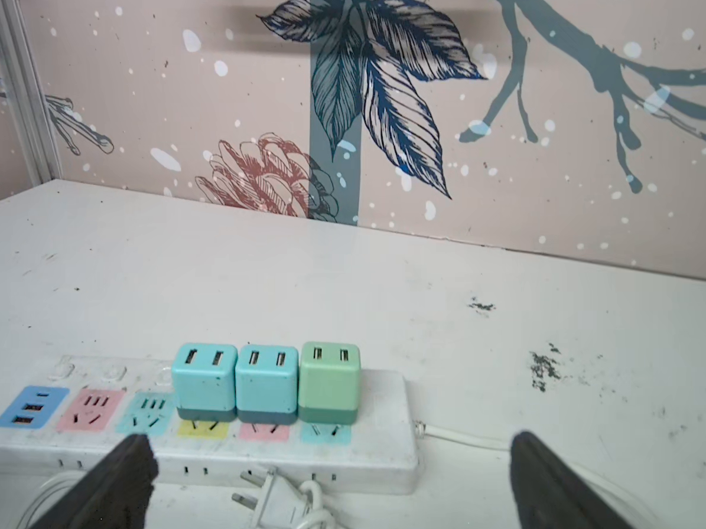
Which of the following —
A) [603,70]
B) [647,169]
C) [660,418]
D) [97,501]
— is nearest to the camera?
[97,501]

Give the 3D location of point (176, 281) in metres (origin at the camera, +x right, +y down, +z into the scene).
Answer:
(-0.212, 0.017, 0.470)

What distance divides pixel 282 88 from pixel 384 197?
0.23 metres

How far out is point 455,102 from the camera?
1.793 ft

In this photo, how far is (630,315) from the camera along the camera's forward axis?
463mm

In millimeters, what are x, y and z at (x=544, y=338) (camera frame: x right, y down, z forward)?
(192, 67, 423)

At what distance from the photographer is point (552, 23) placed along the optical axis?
18.85 inches

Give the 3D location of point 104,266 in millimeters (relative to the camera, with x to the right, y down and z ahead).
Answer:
(-315, 1, 487)

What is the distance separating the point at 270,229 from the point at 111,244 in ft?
0.72

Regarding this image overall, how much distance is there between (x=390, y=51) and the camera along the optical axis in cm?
53.6

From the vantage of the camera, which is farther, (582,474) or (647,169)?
(647,169)

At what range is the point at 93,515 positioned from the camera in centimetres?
7.5

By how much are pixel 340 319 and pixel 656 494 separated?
0.27 meters

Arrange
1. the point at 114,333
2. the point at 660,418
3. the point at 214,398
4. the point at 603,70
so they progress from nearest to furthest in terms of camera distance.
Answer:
1. the point at 214,398
2. the point at 660,418
3. the point at 114,333
4. the point at 603,70

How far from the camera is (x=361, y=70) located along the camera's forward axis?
557 millimetres

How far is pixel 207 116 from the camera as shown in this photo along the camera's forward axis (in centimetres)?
64.2

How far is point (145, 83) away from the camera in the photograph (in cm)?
64.1

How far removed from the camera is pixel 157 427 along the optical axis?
0.28 meters

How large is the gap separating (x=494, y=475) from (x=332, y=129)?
0.47 meters

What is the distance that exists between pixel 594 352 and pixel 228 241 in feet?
1.47

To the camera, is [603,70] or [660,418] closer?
[660,418]

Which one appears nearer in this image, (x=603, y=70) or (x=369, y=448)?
(x=369, y=448)

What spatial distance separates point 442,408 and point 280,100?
0.48 meters
